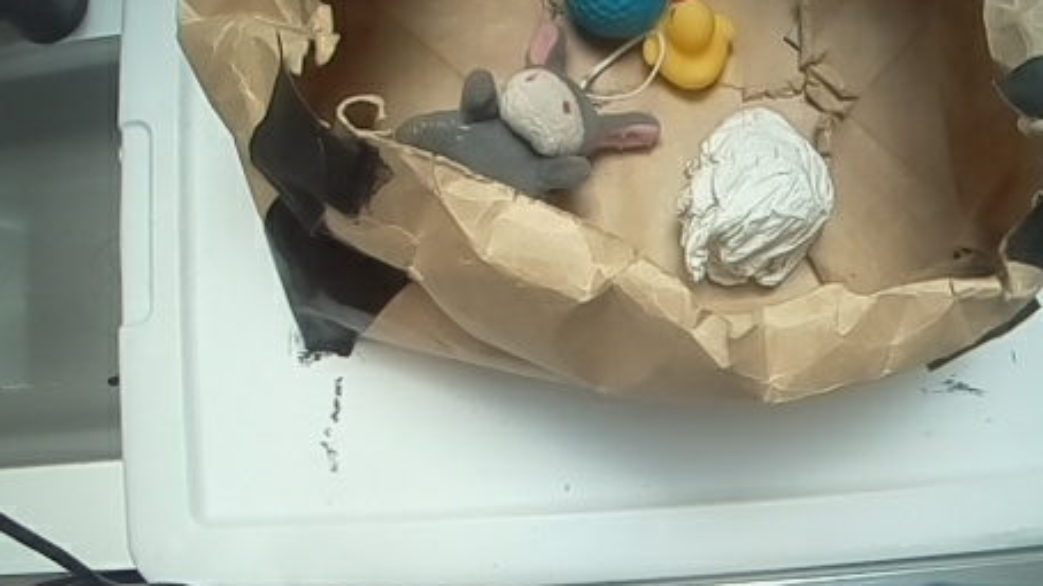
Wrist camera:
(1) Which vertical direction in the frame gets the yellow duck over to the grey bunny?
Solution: Down.
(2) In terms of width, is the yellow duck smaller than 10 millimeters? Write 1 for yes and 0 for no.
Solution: 0
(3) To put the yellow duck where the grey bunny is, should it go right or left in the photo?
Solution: Left.
